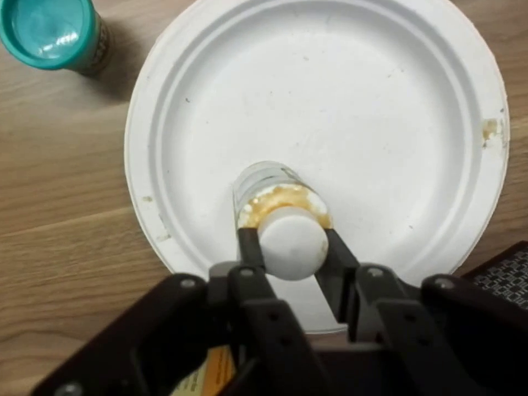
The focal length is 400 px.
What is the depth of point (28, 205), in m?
0.273
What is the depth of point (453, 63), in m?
0.218
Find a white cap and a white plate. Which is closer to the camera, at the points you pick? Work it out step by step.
White cap: at (293, 247), depth ≈ 15.0 cm
White plate: at (334, 110), depth ≈ 24.5 cm
Compare the depths: 15.0 < 24.5
Closer to the camera: white cap
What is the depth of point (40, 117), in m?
0.264
